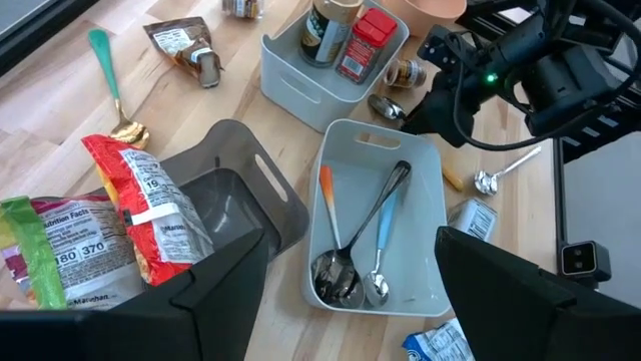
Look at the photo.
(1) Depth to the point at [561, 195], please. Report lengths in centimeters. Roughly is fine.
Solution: 52 centimeters.
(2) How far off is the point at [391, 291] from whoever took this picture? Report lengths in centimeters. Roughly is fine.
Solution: 37 centimeters.
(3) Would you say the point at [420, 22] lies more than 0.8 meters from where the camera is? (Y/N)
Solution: N.
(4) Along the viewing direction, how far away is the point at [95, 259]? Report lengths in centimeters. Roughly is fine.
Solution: 21 centimeters.
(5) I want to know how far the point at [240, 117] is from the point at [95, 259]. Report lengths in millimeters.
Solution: 244 millimeters.
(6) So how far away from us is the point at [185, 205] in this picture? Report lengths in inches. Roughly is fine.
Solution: 11 inches.
